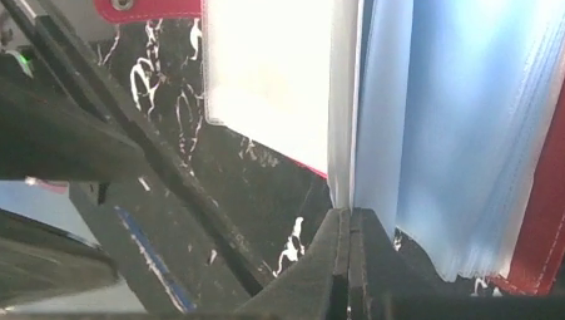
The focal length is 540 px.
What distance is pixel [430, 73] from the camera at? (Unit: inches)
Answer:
Somewhere near 6.1 inches.
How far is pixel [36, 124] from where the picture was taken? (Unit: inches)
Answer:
I'd estimate 6.8 inches.
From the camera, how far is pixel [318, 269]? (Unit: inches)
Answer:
Maybe 3.8 inches.
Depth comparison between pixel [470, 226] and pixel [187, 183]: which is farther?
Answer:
Pixel [187, 183] is the farther one.
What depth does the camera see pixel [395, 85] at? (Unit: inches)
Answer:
Roughly 5.3 inches.
